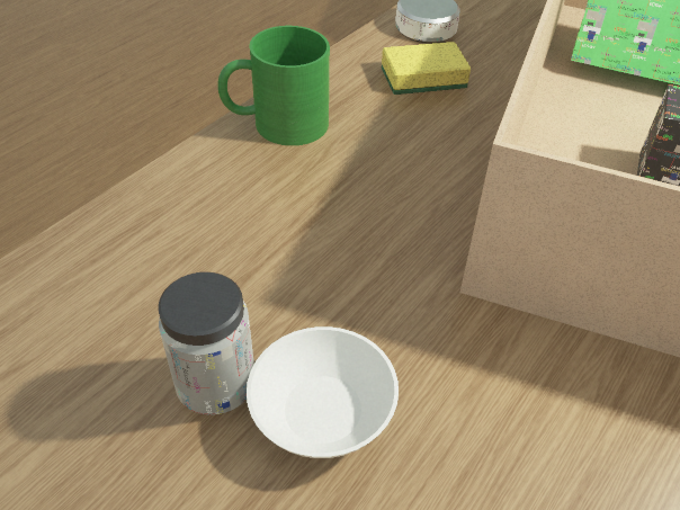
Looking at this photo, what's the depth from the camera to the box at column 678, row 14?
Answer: 32.1 in.
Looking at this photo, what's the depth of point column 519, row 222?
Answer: 22.0 in.
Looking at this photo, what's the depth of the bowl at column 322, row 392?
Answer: 22.1 in.
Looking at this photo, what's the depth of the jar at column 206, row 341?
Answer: 19.0 in.
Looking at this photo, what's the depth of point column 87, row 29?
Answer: 85.5 in.
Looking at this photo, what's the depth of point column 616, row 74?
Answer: 35.3 in.
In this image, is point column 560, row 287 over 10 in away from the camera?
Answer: Yep.
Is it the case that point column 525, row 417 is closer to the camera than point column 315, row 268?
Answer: Yep.
